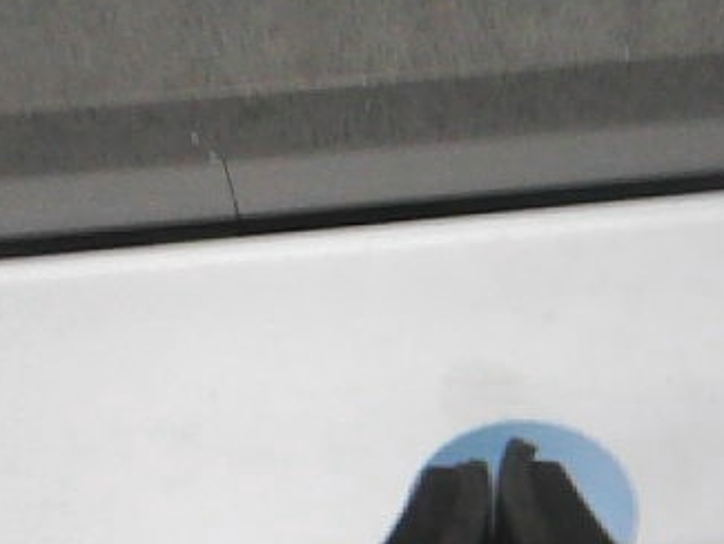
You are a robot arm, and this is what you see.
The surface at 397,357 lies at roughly 52 cm from the camera.
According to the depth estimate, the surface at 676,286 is 53 cm from the camera.
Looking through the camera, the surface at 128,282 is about 58 cm away.
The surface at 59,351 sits 55 cm from the camera.
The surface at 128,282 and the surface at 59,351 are 5 cm apart.
